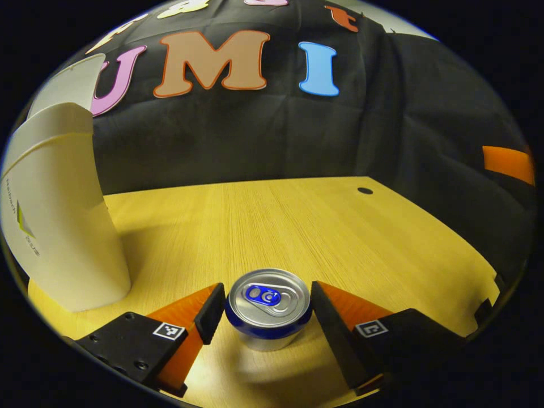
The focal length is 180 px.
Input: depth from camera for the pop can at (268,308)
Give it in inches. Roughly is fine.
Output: 4 inches, roughly.
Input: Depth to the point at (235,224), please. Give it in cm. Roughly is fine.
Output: Somewhere near 38 centimeters.
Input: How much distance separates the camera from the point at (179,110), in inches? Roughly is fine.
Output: Depth: 16 inches.
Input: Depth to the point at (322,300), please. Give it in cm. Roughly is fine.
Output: The point at (322,300) sits about 11 centimeters away.
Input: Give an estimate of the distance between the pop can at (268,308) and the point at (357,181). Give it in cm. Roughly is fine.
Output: Best guess: 66 centimeters.
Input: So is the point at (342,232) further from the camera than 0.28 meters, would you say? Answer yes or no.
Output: yes
